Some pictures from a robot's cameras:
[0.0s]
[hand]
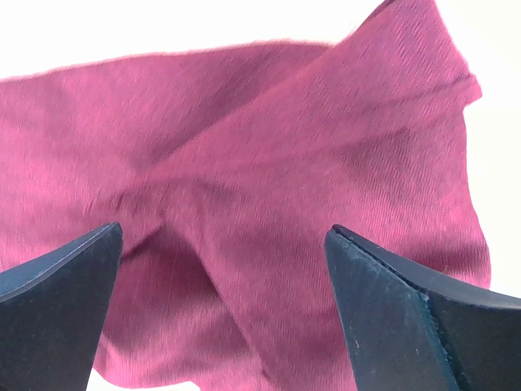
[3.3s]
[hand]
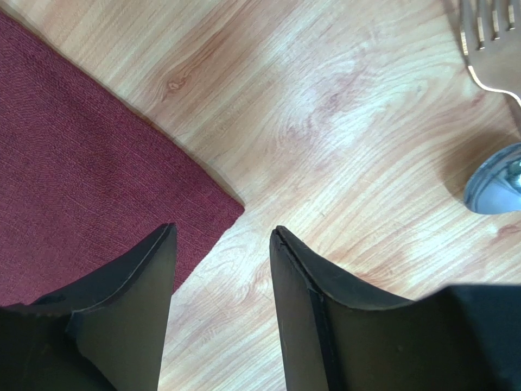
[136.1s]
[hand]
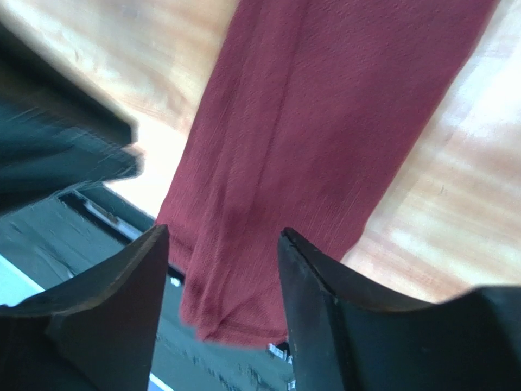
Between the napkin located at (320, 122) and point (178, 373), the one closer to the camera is the napkin located at (320, 122).
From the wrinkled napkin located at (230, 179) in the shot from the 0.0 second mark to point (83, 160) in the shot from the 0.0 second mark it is 3.5 inches.
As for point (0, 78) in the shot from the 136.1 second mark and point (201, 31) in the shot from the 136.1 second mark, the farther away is point (201, 31) in the shot from the 136.1 second mark.
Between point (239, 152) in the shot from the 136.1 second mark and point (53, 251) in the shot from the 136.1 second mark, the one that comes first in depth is point (239, 152) in the shot from the 136.1 second mark.
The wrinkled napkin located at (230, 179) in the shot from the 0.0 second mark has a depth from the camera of 7.3 inches.
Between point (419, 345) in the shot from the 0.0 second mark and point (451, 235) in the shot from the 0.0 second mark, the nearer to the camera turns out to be point (419, 345) in the shot from the 0.0 second mark.
